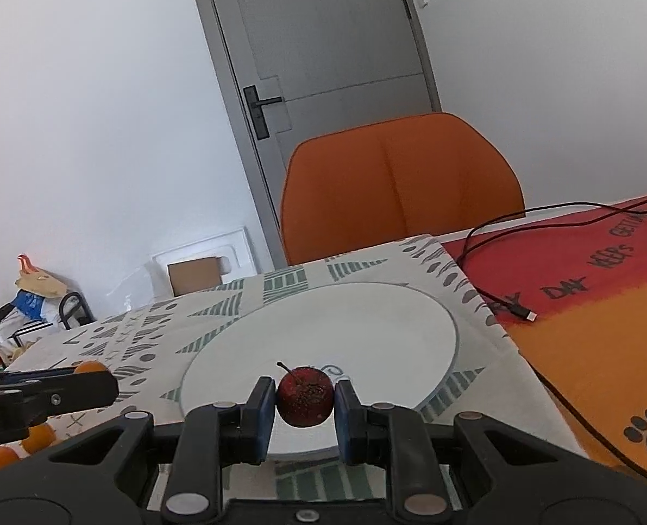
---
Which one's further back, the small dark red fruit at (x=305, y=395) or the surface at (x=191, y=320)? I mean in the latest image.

the surface at (x=191, y=320)

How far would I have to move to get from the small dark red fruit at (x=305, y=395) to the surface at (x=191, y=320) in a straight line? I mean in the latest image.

0.38 m

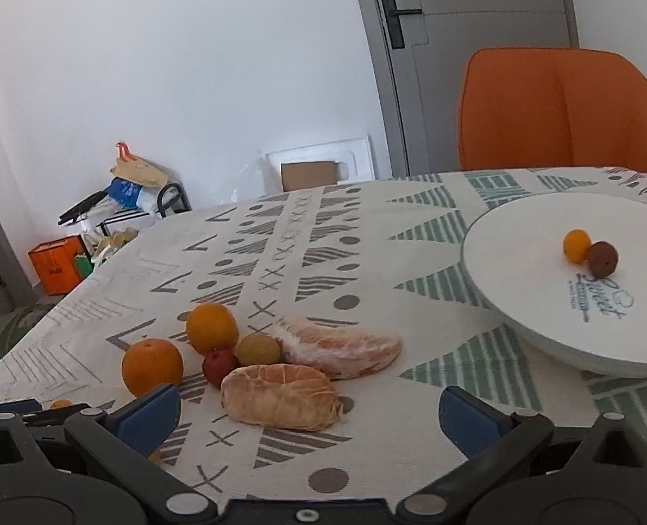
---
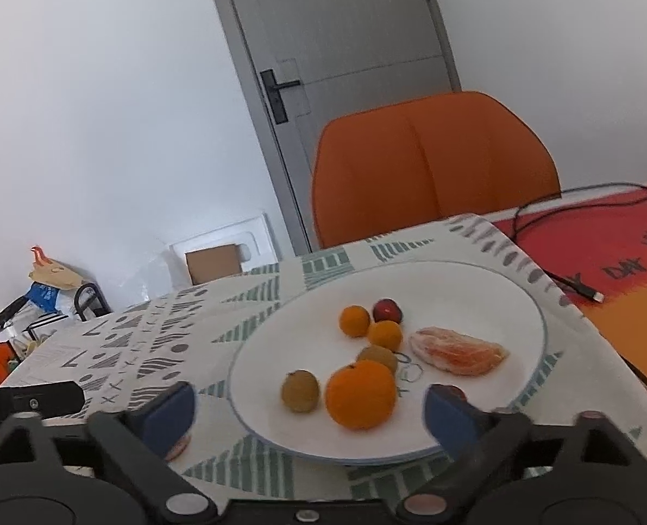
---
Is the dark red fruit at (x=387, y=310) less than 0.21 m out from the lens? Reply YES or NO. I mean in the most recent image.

NO

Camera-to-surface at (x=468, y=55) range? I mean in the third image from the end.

1.20 m

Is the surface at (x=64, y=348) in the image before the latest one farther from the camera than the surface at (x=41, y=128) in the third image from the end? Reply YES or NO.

NO

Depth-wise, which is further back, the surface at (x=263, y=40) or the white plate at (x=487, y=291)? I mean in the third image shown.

the surface at (x=263, y=40)

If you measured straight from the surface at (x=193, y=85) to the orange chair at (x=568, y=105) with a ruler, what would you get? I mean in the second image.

1.52 m

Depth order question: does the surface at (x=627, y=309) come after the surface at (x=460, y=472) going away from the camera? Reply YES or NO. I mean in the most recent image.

YES

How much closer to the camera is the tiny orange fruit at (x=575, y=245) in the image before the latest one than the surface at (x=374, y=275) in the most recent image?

0.09 m

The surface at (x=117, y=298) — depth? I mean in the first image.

1.65 m

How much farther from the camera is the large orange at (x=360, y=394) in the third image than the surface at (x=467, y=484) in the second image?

0.16 m

